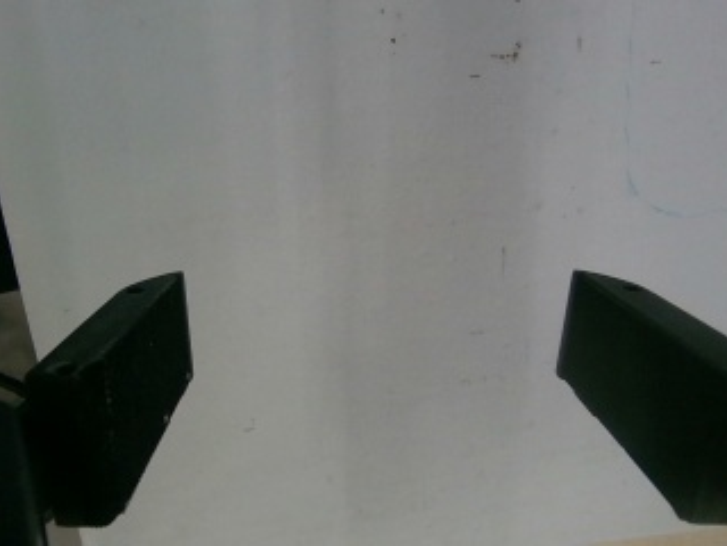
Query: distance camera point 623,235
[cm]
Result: Roughly 25.4cm from the viewpoint.
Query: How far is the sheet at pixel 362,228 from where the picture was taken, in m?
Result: Somewhere near 0.235m.
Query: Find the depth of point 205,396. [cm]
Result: Maybe 24.4cm.
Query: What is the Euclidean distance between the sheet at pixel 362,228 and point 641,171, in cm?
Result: Around 13.9cm.
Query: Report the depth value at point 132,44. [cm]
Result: Its depth is about 20.4cm.
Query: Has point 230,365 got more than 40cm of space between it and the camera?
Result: no
